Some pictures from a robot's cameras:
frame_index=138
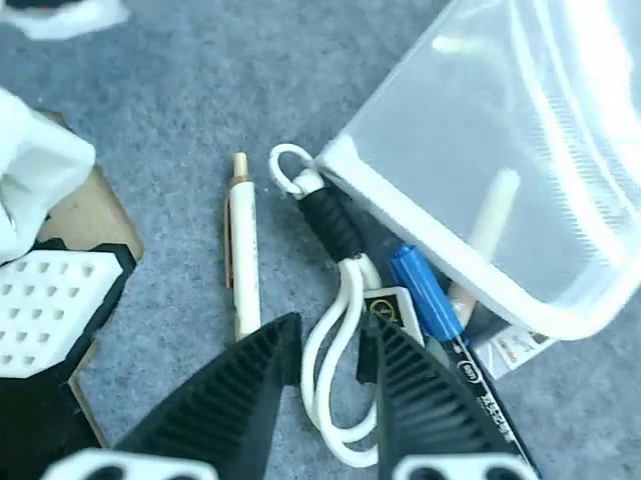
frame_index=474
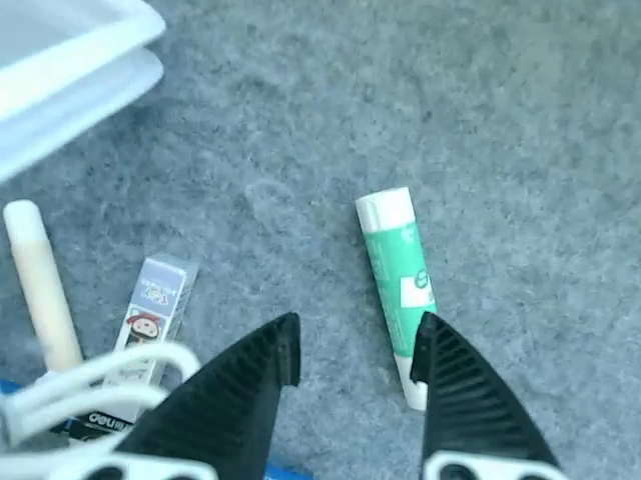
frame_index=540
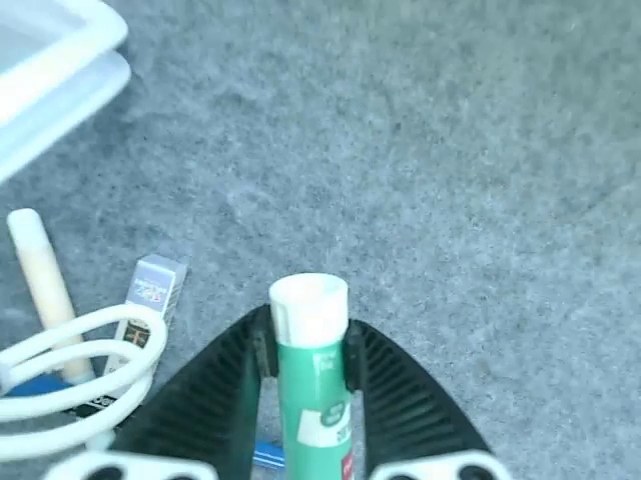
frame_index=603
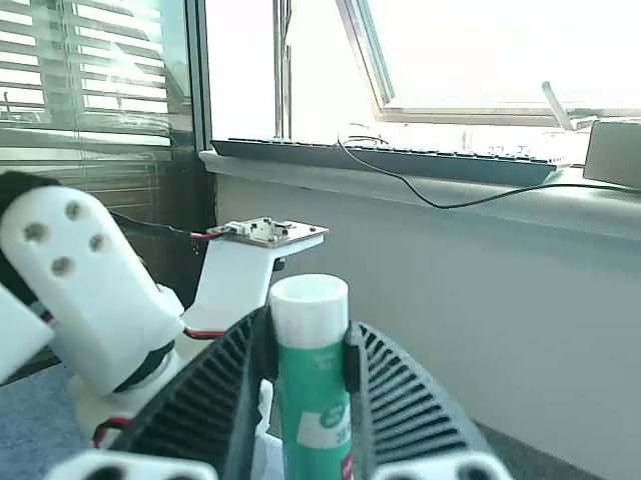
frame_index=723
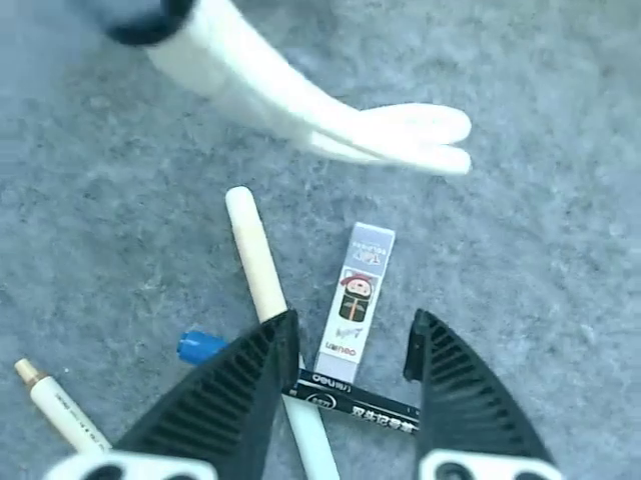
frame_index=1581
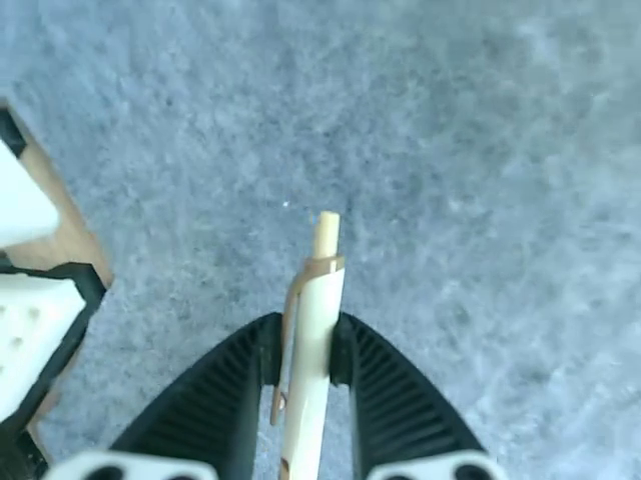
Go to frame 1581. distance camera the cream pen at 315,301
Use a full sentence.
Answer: Measured from the camera, the cream pen at 315,301 is 0.119 metres away.
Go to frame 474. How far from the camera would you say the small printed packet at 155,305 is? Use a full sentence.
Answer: The distance between the lens and the small printed packet at 155,305 is 0.159 metres.
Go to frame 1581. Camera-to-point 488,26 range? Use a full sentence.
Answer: Point 488,26 is at a depth of 0.131 metres.
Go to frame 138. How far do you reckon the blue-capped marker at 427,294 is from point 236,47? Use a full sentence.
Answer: Between the blue-capped marker at 427,294 and point 236,47, the distance is 0.136 metres.
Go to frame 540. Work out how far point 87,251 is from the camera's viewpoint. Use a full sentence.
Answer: Point 87,251 appears at a camera distance of 0.188 metres.
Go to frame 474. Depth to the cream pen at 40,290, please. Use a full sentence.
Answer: The cream pen at 40,290 lies at roughly 0.165 metres from the camera.
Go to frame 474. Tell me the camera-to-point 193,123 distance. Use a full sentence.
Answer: The distance between the lens and point 193,123 is 0.168 metres.
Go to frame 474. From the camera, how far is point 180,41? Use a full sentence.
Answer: Relative to the camera, point 180,41 sits at a depth of 0.165 metres.
